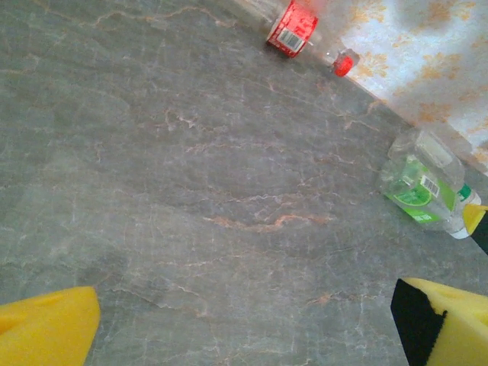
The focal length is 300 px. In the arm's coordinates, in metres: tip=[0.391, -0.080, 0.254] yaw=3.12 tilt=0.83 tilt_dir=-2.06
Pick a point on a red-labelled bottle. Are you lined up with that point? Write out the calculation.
Red-labelled bottle: pixel (292, 27)
Spot straight below the gripper: (144, 276)
Offset right in the image ≈ 0.159 m
Offset up in the image ≈ 0.316 m
Image right, in the arm's axes = (cos(yaw), sin(yaw)) = (cos(3.12), sin(3.12)) = (-1.000, 0.022)
Image up, in the arm's axes = (-sin(yaw), cos(yaw)) = (-0.022, -1.000)
Move = offset right * image right + offset up * image up = 0.159 * (-1.000, 0.022) + 0.316 * (-0.022, -1.000) = (-0.166, -0.313) m
New position = tip + move = (0.391, -0.080) + (-0.166, -0.313) = (0.225, -0.393) m
Distance to move = sqrt((-0.166)^2 + (-0.313)^2) = 0.354 m
Lined up (within 0.02 m)? 0.354 >= 0.02, so no
